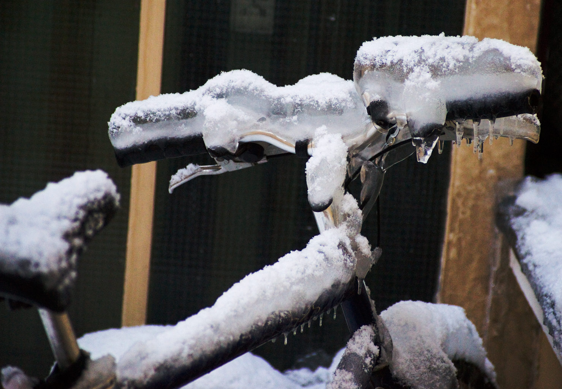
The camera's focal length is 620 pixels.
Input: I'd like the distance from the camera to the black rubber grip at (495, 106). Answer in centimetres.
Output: 62.8cm
